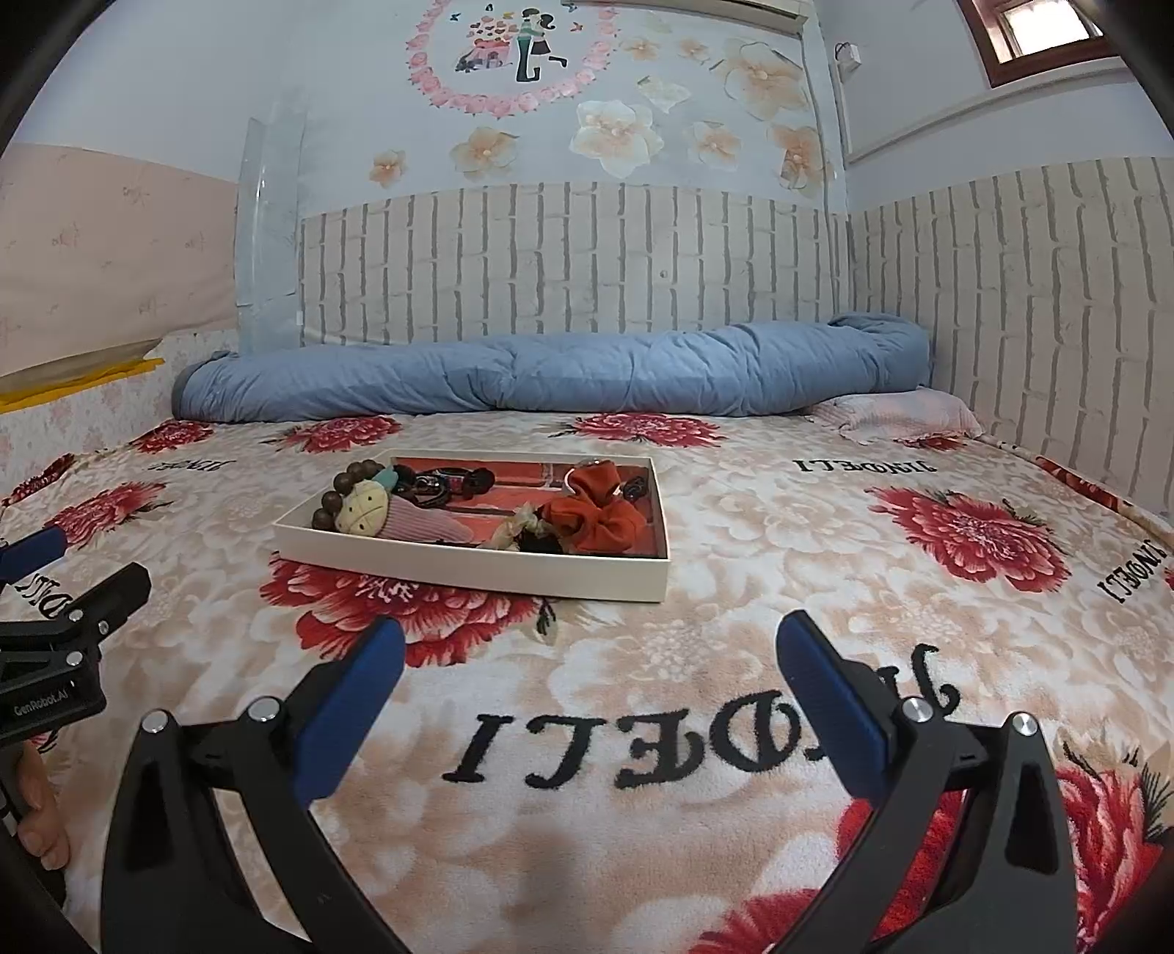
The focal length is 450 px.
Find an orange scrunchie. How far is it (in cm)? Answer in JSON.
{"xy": [596, 521], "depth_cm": 33.0}
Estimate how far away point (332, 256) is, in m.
1.16
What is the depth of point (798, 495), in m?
0.48
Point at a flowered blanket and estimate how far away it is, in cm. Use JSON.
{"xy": [569, 776], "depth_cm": 17.1}
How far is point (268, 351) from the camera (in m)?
1.22
